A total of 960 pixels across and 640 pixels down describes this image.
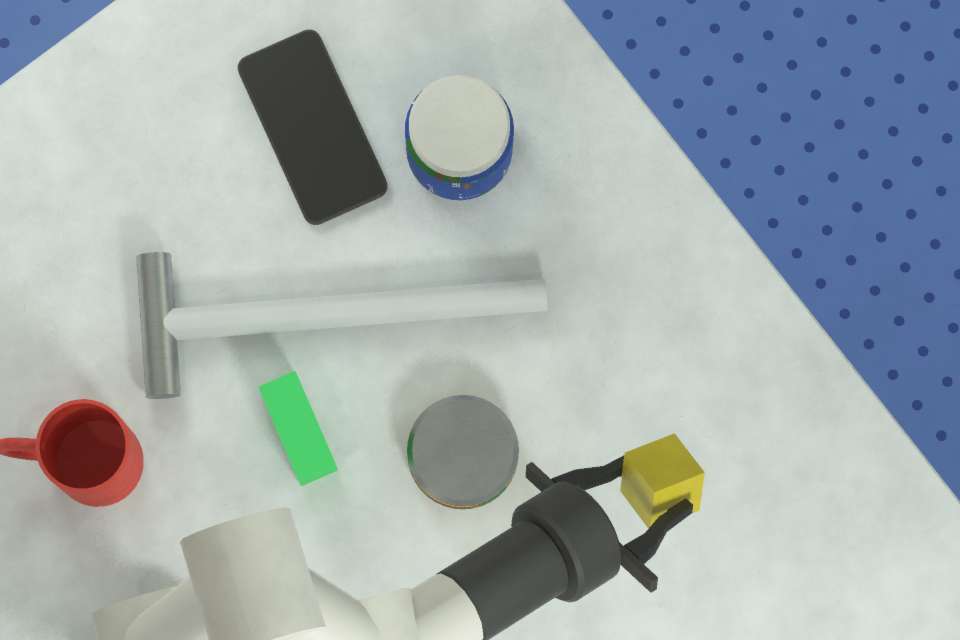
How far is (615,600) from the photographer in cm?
256.4

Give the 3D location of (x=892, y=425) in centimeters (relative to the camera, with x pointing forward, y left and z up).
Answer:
(258.5, -31.8, -8.1)

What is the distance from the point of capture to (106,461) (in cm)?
257.3

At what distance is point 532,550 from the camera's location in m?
2.251

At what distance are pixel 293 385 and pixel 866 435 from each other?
443 mm

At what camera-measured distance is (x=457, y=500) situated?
8.333 ft

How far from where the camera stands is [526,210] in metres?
2.608

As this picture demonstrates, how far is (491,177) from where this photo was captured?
255.3 centimetres

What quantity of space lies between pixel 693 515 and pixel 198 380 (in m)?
0.394

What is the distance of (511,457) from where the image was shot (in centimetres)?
254.5

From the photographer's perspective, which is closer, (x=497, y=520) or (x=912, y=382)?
(x=497, y=520)

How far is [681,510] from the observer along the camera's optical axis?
2311 mm

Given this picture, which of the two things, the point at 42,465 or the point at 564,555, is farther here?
the point at 42,465

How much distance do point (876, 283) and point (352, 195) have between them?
38.09 inches

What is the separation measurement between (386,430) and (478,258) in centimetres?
15.2

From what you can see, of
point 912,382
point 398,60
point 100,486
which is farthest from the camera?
point 912,382

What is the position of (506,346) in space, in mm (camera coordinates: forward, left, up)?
(2592, -20, -20)

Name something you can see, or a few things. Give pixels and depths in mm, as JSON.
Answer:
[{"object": "hammer", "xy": [300, 314], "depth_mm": 2569}, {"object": "jar", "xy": [459, 137], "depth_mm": 2518}]
